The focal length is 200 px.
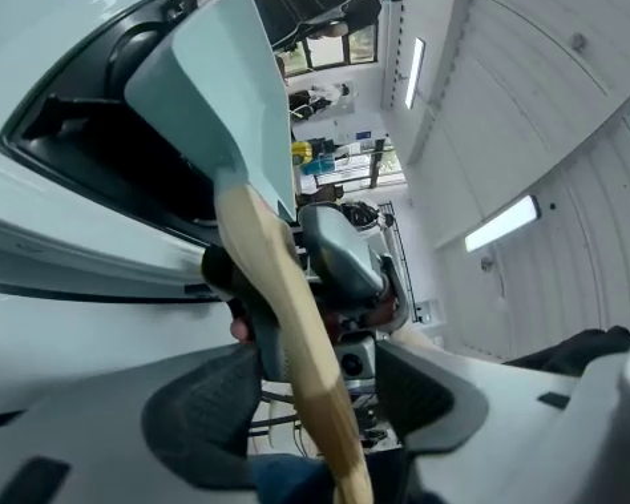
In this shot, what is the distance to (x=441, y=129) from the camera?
2.40 metres

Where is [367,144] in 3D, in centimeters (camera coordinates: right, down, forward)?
(125.3, -257.9, 435.5)

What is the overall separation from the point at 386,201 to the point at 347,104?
7.946ft

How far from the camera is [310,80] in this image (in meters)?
3.33

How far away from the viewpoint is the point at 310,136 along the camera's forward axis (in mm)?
4301

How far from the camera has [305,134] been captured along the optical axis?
4261mm

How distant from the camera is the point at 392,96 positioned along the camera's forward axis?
3.59 meters

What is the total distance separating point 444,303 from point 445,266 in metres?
0.69

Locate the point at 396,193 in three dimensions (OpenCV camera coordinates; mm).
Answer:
(1996, -1428, 4578)

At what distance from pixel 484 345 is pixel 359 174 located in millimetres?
4243

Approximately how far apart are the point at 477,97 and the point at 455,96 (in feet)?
1.54

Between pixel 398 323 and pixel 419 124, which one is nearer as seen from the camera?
pixel 398 323

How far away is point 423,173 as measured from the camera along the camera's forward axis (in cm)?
353.3

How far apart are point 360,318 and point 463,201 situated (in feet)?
10.55

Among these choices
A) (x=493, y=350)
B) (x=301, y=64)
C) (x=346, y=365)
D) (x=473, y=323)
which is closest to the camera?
(x=346, y=365)

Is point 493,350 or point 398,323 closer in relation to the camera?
point 398,323

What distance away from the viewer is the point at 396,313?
158 millimetres

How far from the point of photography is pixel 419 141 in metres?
3.14

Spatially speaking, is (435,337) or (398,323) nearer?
(398,323)

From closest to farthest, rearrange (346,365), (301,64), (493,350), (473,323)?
(346,365)
(493,350)
(473,323)
(301,64)

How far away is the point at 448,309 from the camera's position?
3.18 metres

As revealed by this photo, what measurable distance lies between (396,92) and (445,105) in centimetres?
171.9

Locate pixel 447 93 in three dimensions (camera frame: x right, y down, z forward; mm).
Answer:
(1856, -2221, 2050)
